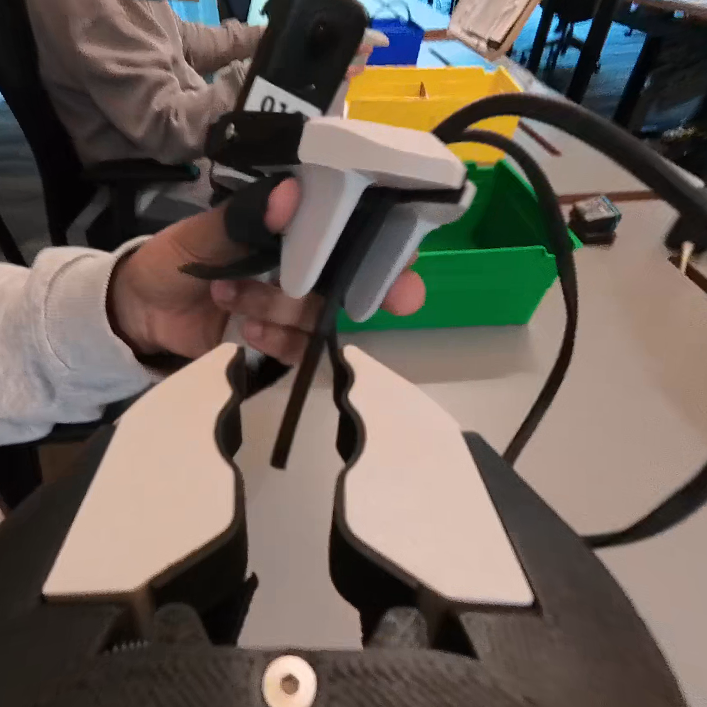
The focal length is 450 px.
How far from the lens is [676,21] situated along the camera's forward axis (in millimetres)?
2329

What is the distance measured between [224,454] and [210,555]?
0.074 ft

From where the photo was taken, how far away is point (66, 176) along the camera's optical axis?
0.94 m

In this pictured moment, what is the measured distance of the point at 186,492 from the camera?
2.92 inches

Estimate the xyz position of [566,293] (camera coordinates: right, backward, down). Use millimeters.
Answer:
(112, -267, -31)

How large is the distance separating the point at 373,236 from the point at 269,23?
5.65 inches

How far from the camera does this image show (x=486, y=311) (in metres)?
0.51

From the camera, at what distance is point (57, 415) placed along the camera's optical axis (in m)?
0.33

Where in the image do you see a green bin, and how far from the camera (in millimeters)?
(481,269), 458 millimeters

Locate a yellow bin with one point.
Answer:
(428, 95)

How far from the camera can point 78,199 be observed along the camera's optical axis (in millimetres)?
1027

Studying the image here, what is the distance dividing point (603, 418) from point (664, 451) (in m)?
0.05

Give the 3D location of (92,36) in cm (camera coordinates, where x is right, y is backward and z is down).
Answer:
(-46.1, -75.2, -54.8)

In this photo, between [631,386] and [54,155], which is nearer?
[631,386]

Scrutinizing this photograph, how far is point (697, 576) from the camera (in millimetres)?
338

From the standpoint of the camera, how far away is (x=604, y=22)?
1.37m

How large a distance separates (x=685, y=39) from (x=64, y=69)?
99.89 inches

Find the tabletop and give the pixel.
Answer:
(625, 419)
